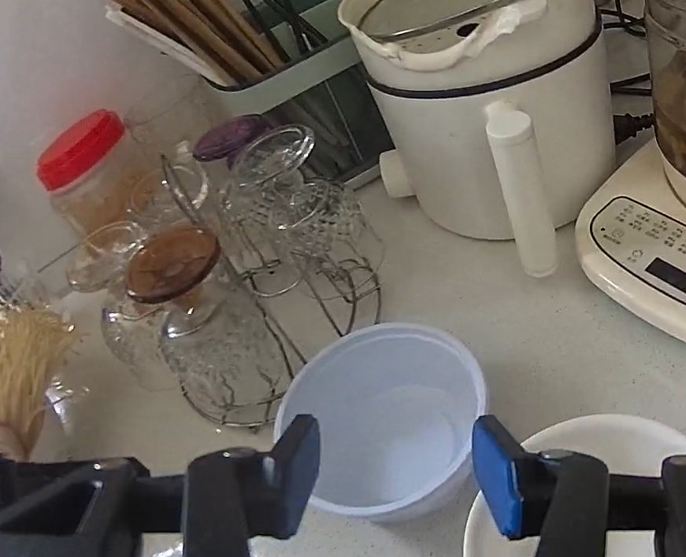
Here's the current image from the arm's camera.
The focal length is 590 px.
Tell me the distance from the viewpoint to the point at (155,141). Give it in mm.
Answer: 469
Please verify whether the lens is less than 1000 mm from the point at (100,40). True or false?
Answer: true
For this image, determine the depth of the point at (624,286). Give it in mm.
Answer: 303
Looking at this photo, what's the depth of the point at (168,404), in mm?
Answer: 430
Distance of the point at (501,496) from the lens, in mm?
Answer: 97
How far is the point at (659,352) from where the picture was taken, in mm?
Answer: 300
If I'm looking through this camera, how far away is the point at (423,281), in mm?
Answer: 415
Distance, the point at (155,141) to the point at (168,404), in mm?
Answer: 218
